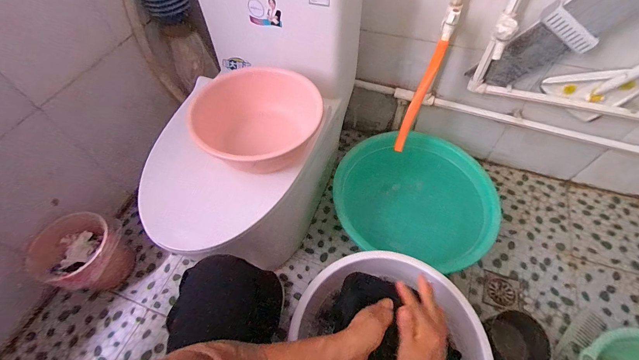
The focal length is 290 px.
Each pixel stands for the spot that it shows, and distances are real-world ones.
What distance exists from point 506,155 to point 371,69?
0.594 m

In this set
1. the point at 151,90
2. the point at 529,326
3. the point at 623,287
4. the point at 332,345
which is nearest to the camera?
the point at 332,345

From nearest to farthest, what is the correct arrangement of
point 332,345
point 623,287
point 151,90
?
point 332,345
point 623,287
point 151,90

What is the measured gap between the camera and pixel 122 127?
116.4 centimetres

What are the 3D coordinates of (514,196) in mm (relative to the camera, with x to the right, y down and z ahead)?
(707, 61, 1067)

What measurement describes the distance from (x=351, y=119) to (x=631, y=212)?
40.58 inches

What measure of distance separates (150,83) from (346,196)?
90.0cm

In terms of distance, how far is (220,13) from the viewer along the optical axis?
29.98 inches

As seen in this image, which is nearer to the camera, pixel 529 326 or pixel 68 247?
pixel 529 326

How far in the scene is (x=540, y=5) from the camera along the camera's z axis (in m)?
0.707

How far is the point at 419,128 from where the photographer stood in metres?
1.107

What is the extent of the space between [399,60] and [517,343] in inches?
35.11

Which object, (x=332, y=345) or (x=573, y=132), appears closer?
(x=332, y=345)

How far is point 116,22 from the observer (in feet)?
3.107

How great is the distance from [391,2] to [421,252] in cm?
72.8

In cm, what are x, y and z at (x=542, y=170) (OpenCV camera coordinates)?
(83.3, -3.6, 110.0)

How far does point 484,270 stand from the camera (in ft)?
3.086

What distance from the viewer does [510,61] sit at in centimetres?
79.8

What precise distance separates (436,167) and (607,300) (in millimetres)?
631

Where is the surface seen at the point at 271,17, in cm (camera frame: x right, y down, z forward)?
(-11.1, -37.5, 67.9)

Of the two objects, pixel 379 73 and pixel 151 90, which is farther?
pixel 151 90

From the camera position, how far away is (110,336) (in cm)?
89.4

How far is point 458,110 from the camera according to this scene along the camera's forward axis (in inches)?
40.09
